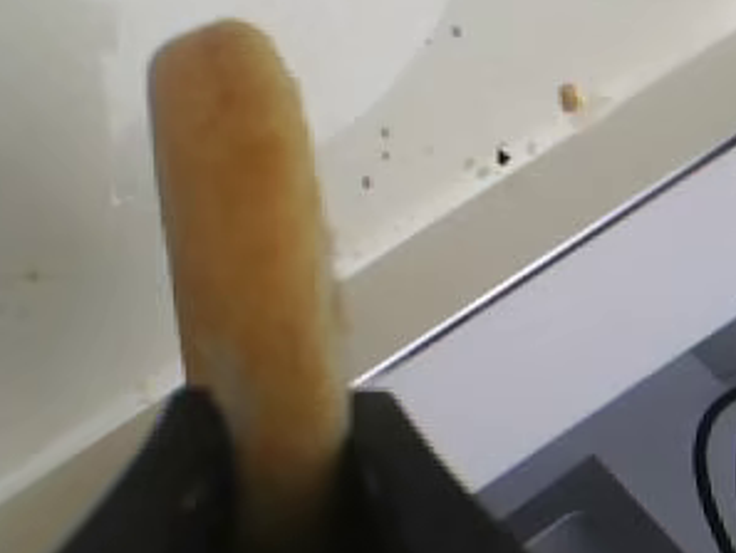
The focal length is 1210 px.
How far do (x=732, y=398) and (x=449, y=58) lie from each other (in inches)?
11.17

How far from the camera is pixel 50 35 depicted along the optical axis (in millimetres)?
221

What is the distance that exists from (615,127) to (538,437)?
7.9 centimetres

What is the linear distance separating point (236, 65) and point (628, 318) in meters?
0.21

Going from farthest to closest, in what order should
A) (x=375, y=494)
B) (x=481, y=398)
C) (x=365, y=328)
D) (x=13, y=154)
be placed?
(x=481, y=398)
(x=365, y=328)
(x=13, y=154)
(x=375, y=494)

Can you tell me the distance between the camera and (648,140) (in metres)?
0.27

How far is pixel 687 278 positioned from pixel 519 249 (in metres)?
0.07

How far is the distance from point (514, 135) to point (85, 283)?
9.9 centimetres

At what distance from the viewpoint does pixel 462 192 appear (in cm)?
26.8

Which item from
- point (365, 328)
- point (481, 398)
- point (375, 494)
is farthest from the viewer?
point (481, 398)

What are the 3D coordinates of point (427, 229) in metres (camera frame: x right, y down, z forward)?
(0.013, -0.010, 0.267)

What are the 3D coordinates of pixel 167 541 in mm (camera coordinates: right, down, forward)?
(-14, 19, 88)

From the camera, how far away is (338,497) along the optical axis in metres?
0.11

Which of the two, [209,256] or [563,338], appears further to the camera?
[563,338]

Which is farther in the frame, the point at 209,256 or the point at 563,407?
the point at 563,407

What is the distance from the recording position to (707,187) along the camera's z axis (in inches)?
11.68

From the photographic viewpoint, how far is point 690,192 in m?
0.29

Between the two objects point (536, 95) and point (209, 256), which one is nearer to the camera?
point (209, 256)

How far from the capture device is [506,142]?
26.8cm

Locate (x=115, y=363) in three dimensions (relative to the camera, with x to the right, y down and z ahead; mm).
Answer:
(-52, 18, 248)

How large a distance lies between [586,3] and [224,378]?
0.18m

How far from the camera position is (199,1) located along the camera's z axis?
0.755ft

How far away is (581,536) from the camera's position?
52.5 cm
